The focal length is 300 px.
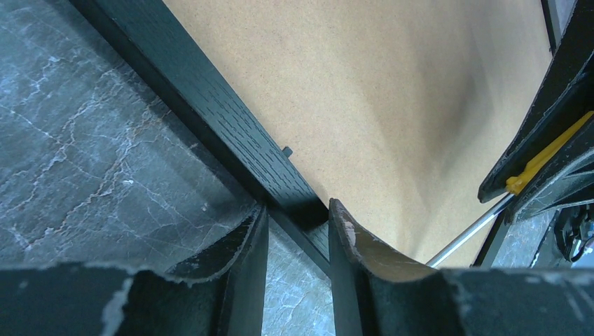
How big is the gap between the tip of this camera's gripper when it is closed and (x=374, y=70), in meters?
0.086

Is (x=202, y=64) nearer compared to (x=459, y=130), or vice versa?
(x=202, y=64)

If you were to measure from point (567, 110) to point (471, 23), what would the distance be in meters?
0.090

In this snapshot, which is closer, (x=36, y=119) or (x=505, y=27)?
(x=36, y=119)

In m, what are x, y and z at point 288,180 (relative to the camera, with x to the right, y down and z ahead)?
(-0.006, 0.006, 0.140)

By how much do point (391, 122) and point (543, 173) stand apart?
86 mm

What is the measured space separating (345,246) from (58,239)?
0.105 metres

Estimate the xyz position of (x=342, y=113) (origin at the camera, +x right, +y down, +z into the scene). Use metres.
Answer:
(0.021, -0.029, 0.158)

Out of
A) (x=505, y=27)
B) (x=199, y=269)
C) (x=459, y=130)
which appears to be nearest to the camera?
(x=199, y=269)

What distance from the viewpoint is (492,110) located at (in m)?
0.246

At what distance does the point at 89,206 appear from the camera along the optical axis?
11.5cm

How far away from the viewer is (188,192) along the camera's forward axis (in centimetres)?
13.6

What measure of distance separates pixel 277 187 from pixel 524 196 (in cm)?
14.1

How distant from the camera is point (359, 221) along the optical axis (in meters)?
0.172

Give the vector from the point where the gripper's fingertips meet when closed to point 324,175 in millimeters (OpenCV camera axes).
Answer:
(14, -15, 6)

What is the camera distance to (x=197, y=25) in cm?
11.4

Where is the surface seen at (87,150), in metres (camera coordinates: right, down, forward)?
(-0.081, -0.007, 0.114)

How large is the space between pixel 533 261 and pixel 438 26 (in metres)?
0.345

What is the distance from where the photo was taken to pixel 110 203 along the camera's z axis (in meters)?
0.119

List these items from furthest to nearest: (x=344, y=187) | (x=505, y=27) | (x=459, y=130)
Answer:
(x=505, y=27), (x=459, y=130), (x=344, y=187)

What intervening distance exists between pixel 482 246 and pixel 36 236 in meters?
0.295

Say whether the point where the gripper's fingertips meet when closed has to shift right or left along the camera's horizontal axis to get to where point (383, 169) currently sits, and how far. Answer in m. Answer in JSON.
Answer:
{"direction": "right", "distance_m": 0.050}

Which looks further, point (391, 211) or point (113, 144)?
point (391, 211)

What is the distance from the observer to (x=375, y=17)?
0.164m

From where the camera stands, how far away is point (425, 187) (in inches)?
8.02

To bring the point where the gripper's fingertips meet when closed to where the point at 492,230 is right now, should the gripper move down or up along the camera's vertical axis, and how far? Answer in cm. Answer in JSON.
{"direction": "down", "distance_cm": 3.6}

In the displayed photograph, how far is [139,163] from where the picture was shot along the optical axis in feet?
0.407
